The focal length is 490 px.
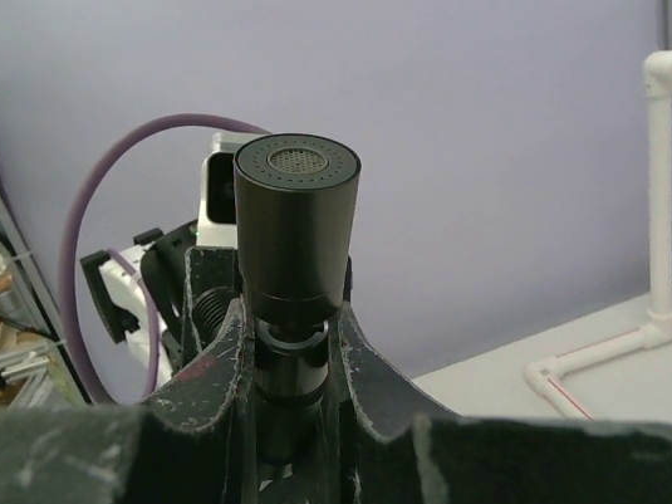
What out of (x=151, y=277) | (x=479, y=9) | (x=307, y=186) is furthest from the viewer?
(x=479, y=9)

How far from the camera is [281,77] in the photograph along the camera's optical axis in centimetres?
67.4

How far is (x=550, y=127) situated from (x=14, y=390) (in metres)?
1.265

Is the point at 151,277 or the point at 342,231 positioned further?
the point at 151,277

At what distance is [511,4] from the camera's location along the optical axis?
0.704 meters

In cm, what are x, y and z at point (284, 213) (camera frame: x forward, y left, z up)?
(10.2, 1.1, 0.8)

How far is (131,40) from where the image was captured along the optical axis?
62.2 centimetres

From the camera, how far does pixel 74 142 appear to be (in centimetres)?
64.7

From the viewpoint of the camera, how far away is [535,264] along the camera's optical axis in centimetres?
84.7

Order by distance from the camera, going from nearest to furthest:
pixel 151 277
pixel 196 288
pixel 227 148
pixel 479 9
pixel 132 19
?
1. pixel 196 288
2. pixel 227 148
3. pixel 151 277
4. pixel 132 19
5. pixel 479 9

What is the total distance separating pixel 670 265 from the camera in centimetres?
66.7

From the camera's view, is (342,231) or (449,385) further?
(449,385)

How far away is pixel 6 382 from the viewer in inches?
44.04

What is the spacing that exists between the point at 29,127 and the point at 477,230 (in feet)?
2.210

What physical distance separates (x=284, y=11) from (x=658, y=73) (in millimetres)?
455

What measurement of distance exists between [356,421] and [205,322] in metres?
0.137

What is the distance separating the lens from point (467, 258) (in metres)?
0.817

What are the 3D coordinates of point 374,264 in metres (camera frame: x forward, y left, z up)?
(0.789, -0.061, -0.020)

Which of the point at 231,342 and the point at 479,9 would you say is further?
the point at 479,9

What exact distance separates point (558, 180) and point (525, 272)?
0.524ft

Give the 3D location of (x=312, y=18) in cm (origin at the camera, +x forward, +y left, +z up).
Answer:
(65.7, 3.2, 31.6)

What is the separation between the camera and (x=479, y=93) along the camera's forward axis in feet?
2.414

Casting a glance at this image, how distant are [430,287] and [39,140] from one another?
24.36 inches
